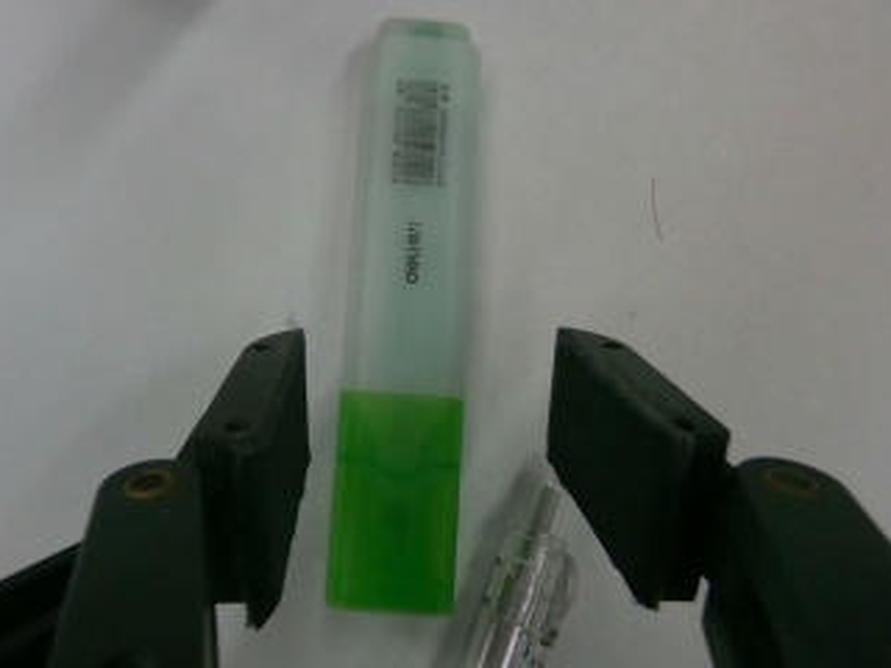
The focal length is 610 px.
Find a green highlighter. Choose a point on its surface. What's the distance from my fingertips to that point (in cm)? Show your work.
Where the fingertips would meet: pixel (433, 374), depth ~ 11.4 cm
Green highlighter: pixel (396, 496), depth ~ 11.2 cm
Ahead = object depth - fingertip depth = 11.2 - 11.4 = -0.2 cm
Right of the fingertips ~ -0.7 cm
Down from the fingertips ~ 2.3 cm
Straight-line distance = sqrt(ahead**2 + right**2 + down**2) = sqrt((-0.2)**2 + (-0.7)**2 + 2.3**2) = 2.4 cm
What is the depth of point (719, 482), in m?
0.069
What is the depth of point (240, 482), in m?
0.068
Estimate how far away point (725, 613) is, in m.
0.065
